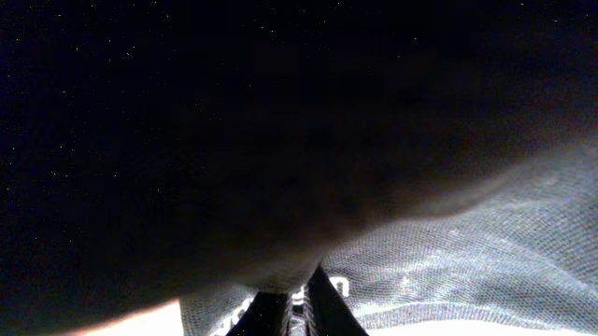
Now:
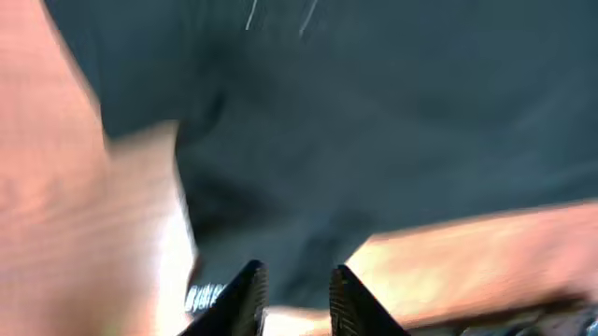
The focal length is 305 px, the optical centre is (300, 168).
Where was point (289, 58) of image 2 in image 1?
out of view
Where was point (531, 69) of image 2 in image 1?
out of view
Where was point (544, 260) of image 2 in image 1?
out of view
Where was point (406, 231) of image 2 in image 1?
out of view
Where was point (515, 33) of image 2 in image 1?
out of view
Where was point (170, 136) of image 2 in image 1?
out of view
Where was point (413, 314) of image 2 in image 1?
out of view
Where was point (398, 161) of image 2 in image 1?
out of view
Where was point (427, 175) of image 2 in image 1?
out of view
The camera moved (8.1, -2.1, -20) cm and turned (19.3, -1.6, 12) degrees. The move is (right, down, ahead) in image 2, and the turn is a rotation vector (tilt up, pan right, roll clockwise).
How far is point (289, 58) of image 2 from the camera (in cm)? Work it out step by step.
Match in image 1: out of view, so can't triangulate
Depth by eye: about 22.4 cm
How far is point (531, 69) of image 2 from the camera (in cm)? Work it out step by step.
Match in image 1: out of view, so can't triangulate
Depth by eye: about 27.0 cm
